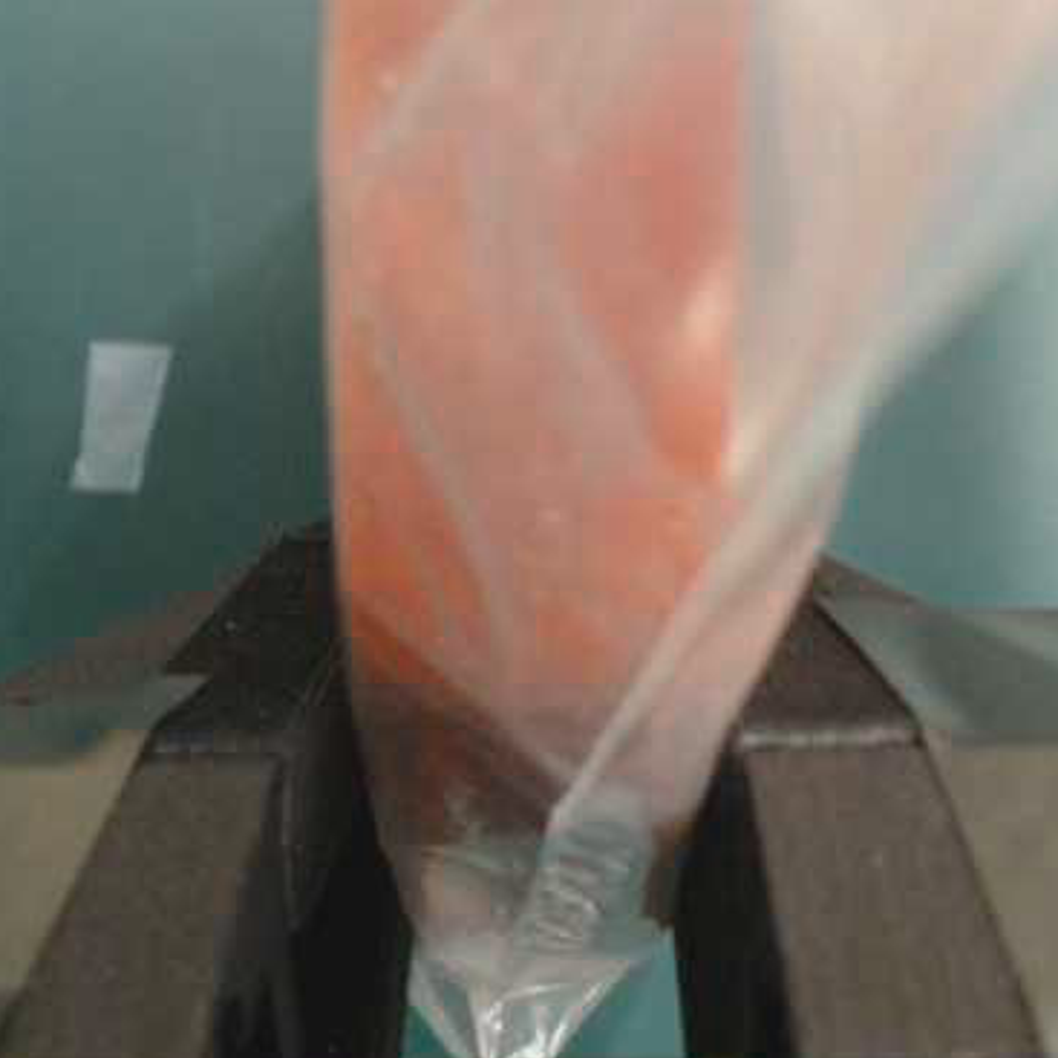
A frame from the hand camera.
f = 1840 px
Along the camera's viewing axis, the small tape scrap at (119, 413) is 15.6 centimetres out.
